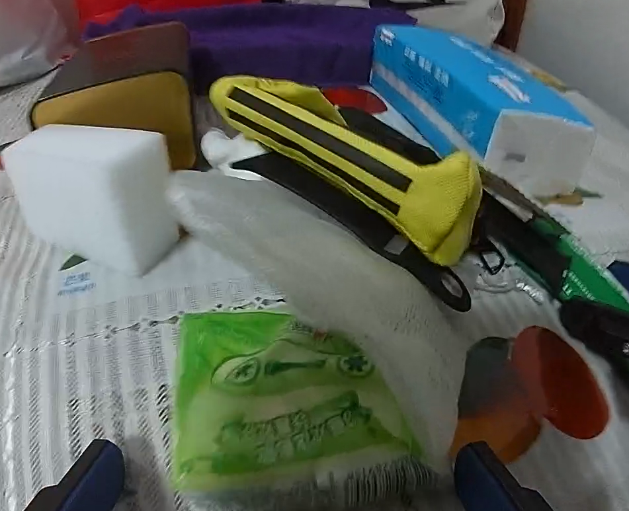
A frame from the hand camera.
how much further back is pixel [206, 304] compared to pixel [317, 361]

~43 mm

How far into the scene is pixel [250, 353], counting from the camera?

~100 mm

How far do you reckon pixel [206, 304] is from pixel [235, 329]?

~41 mm

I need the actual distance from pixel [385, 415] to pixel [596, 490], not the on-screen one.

~92 mm

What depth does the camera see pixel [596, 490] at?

~99 mm

